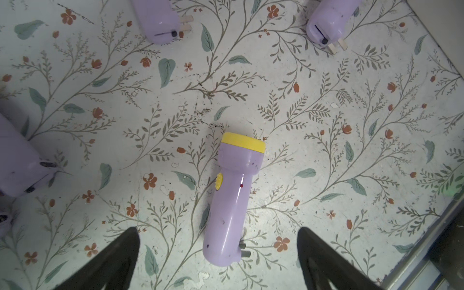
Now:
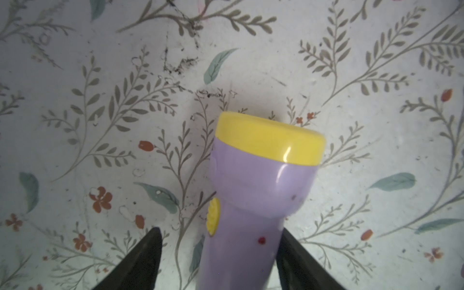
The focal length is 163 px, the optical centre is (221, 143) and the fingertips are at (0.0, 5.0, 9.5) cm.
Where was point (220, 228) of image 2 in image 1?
[223, 184]
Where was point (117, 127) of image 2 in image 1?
[166, 139]
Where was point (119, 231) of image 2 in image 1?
[157, 202]
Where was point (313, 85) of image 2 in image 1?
[264, 124]
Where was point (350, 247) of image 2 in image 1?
[289, 210]
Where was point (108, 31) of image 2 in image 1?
[168, 93]
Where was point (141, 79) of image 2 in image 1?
[182, 116]
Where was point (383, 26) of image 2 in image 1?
[292, 101]
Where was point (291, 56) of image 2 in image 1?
[254, 111]
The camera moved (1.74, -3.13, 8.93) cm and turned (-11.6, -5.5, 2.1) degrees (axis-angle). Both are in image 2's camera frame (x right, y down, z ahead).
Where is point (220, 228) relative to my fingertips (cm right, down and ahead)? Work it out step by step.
Match in image 1: (223, 184)
Lens distortion: small
Corrected for the turn = (223, 184) rotated by (11.6, 5.5, -2.1) degrees = (239, 150)
Parallax in y = 150 - 228 = -78 px
Pixels from centre = 150 - 143 = 7 px
Depth = (focal length × move down - pixels from centre × move ahead) / parallax = (163 × (-3.13) - 7 × 8.93) / (-78) = (-510.19 - 62.51) / (-78) = -572.7 / (-78) = 7.3 cm
Right of the camera ≈ 0.0 cm
Down from the camera ≈ 3.6 cm
From the fingertips = (right, down, depth) - fingertips = (0.0, 3.6, 7.3) - (0.0, 5.0, 9.5) = (0.0, -1.4, -2.2) cm
If I closed now, would that point be between the fingertips? no
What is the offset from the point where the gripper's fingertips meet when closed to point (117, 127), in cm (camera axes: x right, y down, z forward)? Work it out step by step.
Match in image 1: (166, 139)
Lens distortion: small
Corrected for the turn = (166, 139) rotated by (11.6, 5.5, -2.1) degrees = (181, 108)
Parallax in x = 181 - 117 = 64 px
Pixels from centre = 181 - 221 = -40 px
Depth = (focal length × move right - pixels from centre × move ahead) / parallax = (163 × 1.74 - (-40) × 8.93) / 64 = (283.62 - (-357.2)) / 64 = 640.82 / 64 = 10.0 cm
Right of the camera = (x - centre x) × depth / focal length = (117 - 221) × 10.0 / 163 = -6.4 cm
Down from the camera = (y - centre y) × depth / focal length = (127 - 143) × 10.0 / 163 = -1.0 cm
From the fingertips = (right, down, depth) - fingertips = (-6.4, -1.0, 10.0) - (0.0, 5.0, 9.5) = (-6.4, -6.0, 0.5) cm
If I closed now, would that point be between the fingertips? no
